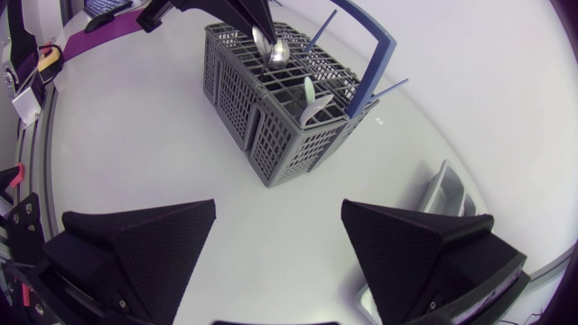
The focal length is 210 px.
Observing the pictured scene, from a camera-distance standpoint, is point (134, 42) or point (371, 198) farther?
point (134, 42)

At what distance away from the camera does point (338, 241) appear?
243 mm

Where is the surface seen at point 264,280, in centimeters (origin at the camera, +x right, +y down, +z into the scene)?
(-1.8, 14.1, 19.4)

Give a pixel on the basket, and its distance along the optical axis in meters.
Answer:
[244,99], 0.218 meters

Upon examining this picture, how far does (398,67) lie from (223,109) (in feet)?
1.946

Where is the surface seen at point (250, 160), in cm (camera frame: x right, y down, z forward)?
(-3.9, 1.0, 26.4)

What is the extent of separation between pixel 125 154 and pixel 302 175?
0.255 meters

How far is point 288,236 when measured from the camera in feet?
0.758

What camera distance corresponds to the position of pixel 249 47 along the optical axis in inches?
8.79

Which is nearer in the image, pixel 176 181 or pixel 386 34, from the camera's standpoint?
pixel 386 34

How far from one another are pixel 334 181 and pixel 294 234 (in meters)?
0.103

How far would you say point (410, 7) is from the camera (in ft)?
1.385

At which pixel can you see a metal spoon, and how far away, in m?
(281, 51), 0.196 m

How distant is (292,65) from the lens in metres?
0.226

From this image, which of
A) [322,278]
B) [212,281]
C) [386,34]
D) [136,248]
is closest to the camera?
[136,248]

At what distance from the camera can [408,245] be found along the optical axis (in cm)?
4.9

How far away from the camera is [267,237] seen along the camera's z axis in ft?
0.735

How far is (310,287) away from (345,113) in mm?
198

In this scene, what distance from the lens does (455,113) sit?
0.465 metres
